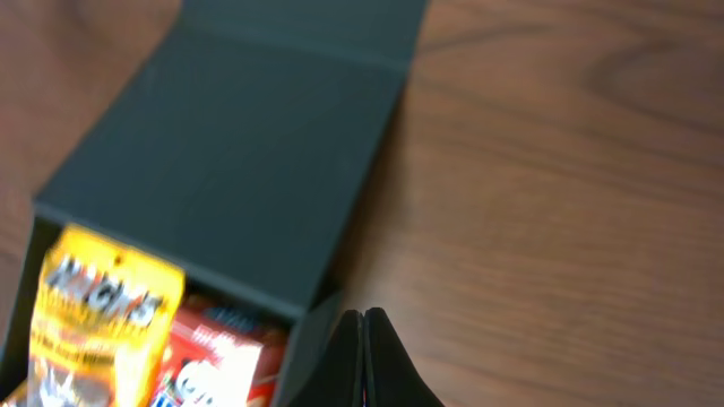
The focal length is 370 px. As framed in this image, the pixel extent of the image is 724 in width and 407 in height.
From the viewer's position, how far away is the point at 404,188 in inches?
10.38

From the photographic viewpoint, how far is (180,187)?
235 millimetres

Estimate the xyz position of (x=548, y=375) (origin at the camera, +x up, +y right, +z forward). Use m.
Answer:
(-0.116, 0.127, 0.243)

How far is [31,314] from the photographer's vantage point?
0.819 ft

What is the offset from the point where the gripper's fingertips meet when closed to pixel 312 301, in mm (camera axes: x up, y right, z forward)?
(-19, -24, 103)

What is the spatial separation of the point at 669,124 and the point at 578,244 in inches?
3.60

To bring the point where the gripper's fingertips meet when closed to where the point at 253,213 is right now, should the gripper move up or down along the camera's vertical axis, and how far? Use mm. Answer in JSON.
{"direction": "up", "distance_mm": 28}

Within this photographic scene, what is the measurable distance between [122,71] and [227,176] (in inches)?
6.98

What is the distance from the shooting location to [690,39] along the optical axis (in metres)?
0.223

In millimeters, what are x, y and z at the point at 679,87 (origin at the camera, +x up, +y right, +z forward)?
(71, 198, 225)

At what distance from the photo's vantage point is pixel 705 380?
0.732 ft

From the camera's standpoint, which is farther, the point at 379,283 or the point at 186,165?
the point at 379,283

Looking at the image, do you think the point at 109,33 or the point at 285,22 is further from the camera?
the point at 109,33

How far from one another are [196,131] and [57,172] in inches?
3.80

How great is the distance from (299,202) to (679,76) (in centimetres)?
24.7

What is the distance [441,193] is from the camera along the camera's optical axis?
0.846ft

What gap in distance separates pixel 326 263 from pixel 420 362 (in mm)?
117

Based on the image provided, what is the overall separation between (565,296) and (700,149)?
0.397 ft

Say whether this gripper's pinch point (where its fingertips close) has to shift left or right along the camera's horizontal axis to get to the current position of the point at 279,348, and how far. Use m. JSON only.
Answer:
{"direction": "left", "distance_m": 0.044}

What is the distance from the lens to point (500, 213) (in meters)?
0.249

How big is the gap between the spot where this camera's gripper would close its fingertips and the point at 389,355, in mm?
29

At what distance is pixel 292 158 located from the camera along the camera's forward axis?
0.236m

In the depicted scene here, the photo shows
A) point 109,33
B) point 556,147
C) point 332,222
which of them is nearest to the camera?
point 332,222

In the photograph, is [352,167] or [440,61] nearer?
[352,167]

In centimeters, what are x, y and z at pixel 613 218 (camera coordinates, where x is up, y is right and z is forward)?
(-1.1, 16.4, 23.4)

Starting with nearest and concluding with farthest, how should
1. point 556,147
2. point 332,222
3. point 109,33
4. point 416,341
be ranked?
point 332,222
point 556,147
point 416,341
point 109,33

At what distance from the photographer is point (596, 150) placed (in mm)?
235
